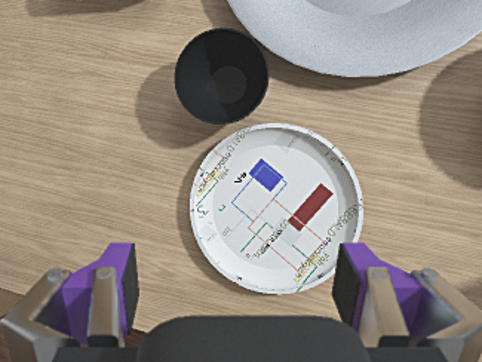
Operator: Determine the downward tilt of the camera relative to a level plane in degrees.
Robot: 82
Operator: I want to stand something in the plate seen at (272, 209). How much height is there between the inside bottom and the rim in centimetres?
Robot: 1.1
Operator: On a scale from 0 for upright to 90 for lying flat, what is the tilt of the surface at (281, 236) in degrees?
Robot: 90
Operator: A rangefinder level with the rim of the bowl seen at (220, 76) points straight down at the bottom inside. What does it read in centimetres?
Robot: 4.2
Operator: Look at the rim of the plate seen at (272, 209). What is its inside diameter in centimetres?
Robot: 14.8
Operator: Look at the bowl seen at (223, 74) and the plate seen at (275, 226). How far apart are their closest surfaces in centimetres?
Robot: 1.2
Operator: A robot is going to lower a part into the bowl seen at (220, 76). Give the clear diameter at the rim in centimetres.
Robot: 7.8
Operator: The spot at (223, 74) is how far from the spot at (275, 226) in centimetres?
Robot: 15.1
